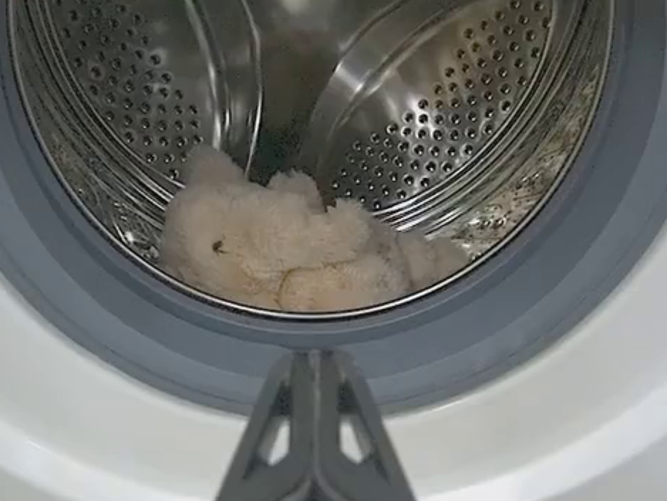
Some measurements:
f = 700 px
**Is pixel x=327, y=107 farther from the camera than pixel x=66, y=481, or is it the other way around?**
pixel x=327, y=107

**depth check: pixel x=643, y=14 vs pixel x=182, y=453, which is farther**
pixel x=182, y=453

**What's farther from the viewpoint: pixel x=218, y=51 or pixel x=664, y=366?**
pixel x=218, y=51

**Can you tell how far pixel x=164, y=30 is from the camera?**
about 26.2 inches

**Give the 3D distance separating pixel x=182, y=453 and pixel x=66, y=481.**
about 2.6 inches

